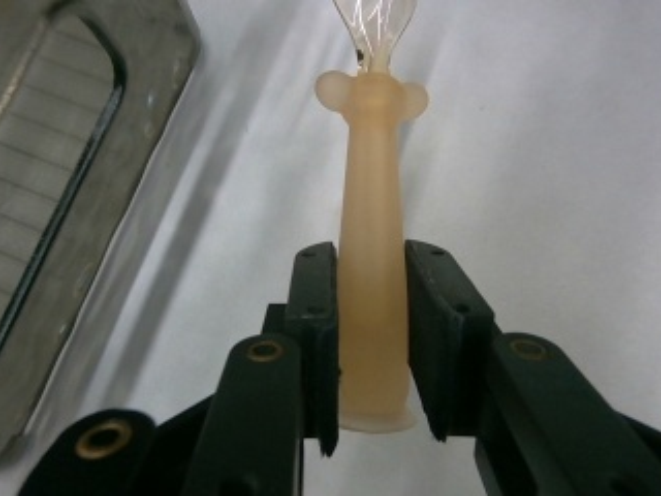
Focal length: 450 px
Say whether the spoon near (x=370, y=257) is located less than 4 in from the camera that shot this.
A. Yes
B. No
A
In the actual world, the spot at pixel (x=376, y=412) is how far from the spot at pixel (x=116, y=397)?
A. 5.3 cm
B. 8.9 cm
B
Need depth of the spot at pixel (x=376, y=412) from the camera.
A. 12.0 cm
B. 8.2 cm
B
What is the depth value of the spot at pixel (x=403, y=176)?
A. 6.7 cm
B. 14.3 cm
B
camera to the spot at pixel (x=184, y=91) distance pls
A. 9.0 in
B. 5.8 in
B
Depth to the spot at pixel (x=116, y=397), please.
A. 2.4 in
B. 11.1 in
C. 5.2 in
C
